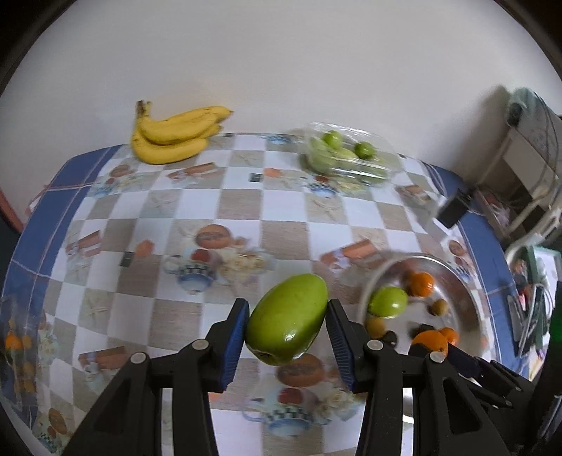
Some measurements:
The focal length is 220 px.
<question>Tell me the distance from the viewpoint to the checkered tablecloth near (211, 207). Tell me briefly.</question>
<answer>Looks like 30.4 centimetres.</answer>
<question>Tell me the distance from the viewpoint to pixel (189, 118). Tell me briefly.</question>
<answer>Looks like 33.5 centimetres.</answer>
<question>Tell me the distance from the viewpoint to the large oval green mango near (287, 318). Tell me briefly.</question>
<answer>Looks like 9.6 centimetres.</answer>
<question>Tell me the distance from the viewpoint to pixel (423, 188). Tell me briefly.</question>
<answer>Looks like 40.6 centimetres.</answer>
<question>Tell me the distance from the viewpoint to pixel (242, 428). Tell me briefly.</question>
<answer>Looks like 16.1 centimetres.</answer>
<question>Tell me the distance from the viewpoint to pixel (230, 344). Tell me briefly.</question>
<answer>Looks like 7.7 centimetres.</answer>
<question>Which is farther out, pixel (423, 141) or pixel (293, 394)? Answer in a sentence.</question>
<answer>Pixel (423, 141) is deeper.</answer>
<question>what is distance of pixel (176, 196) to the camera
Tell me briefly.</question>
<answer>Roughly 30.9 centimetres.</answer>
